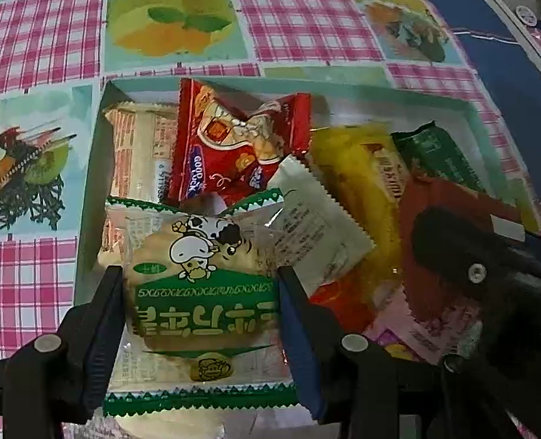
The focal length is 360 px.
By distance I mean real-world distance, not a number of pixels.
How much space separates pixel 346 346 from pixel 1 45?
0.34 metres

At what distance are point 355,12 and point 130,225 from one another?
0.32 metres

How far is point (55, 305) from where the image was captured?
175mm

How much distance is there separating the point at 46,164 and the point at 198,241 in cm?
16.0

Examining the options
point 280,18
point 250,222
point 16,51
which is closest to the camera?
point 250,222

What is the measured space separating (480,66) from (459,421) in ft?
1.34

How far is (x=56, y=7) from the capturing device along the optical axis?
24.4cm

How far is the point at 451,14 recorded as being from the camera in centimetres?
36.9

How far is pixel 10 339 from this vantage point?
0.526 feet

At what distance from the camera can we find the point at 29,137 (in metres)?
0.21

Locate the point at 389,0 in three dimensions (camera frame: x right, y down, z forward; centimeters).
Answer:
(14.8, -23.8, 33.8)

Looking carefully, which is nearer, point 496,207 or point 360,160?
point 496,207

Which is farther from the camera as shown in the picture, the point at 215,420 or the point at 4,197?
the point at 4,197

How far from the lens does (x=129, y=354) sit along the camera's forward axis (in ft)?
0.32

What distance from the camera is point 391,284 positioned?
184 mm

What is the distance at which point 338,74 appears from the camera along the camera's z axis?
0.28 meters

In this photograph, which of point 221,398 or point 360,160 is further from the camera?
point 360,160

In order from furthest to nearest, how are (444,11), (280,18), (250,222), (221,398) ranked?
(444,11)
(280,18)
(250,222)
(221,398)

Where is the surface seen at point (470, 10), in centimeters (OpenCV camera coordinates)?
(30.8, -28.2, 39.7)

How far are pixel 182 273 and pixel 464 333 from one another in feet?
0.48

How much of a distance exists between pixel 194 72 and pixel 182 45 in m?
0.03

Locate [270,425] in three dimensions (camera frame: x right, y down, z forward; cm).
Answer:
(0.5, 11.4, 17.6)

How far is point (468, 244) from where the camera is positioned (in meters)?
0.09
